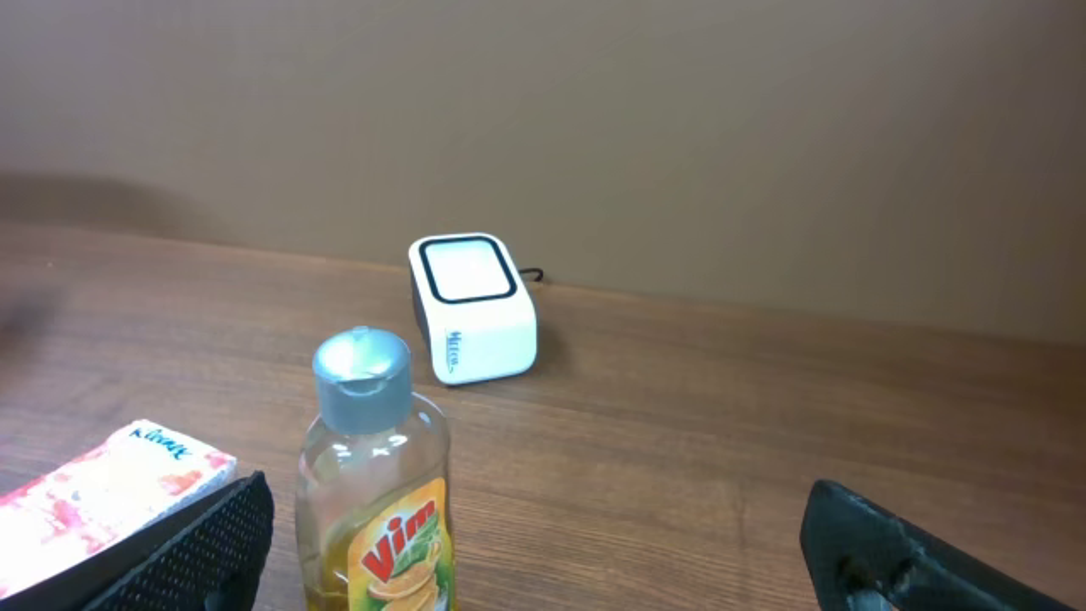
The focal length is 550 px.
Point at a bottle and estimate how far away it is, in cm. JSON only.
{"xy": [370, 501], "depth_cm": 18.8}
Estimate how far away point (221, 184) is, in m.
0.669
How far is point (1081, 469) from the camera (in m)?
0.395
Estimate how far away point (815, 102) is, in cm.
51.1
